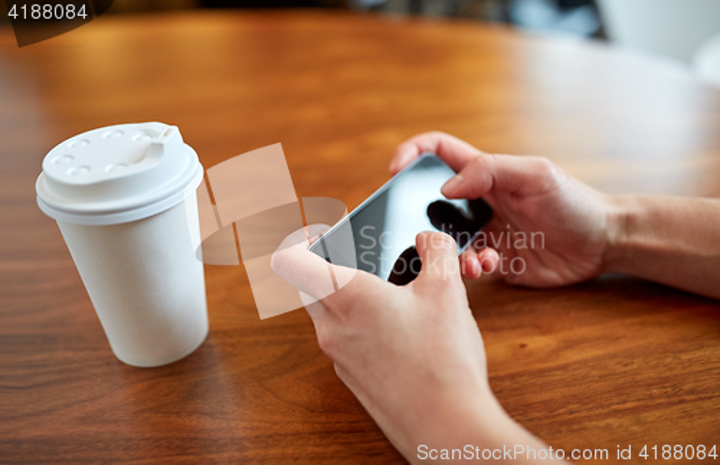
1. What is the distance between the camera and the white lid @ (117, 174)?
311mm
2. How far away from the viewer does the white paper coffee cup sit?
329mm
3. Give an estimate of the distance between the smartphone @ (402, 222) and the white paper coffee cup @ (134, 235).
164mm
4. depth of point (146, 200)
317mm
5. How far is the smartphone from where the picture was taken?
418mm
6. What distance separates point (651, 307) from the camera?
419mm
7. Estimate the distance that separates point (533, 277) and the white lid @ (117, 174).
267mm
